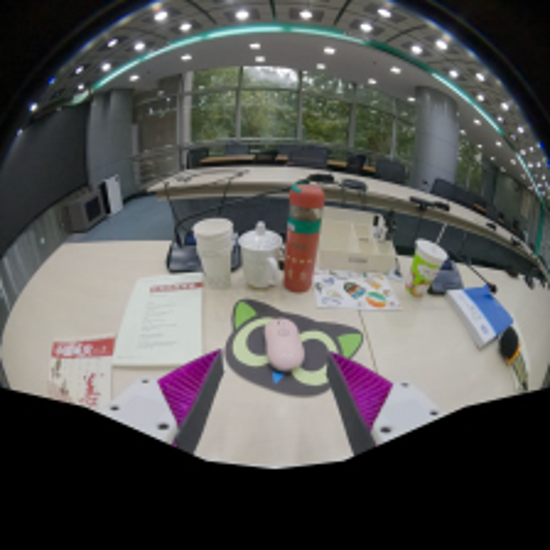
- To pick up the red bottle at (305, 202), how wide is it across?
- 0.056 m
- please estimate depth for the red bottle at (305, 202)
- 0.361 m
